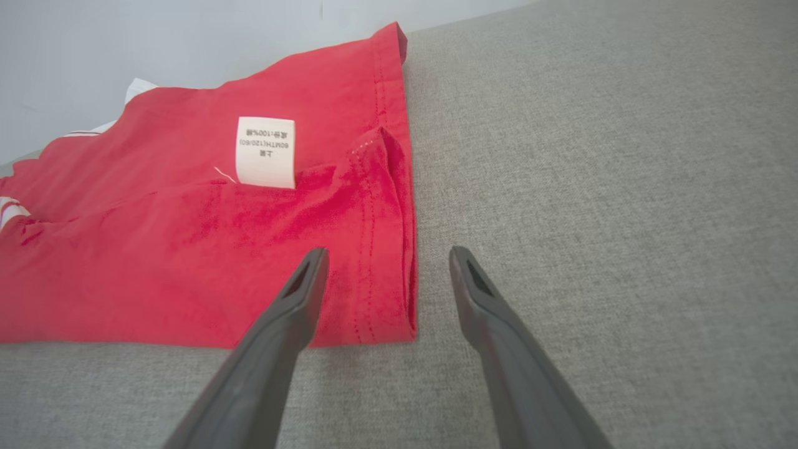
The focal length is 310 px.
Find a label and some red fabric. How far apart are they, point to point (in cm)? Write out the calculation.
Label: pixel (264, 136), depth ≈ 13.0 cm
Red fabric: pixel (153, 253), depth ≈ 14.5 cm
Offset in the image plane ≈ 7.9 cm
Depth offset = 14.5 − 13.0 = 1.5 cm
Distance = √(offset in the image plane² + depth offset²) = √(7.9² + 1.5²) = 8.0 cm
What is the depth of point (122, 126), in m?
0.242
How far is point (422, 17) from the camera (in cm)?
37.9
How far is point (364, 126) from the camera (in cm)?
17.5
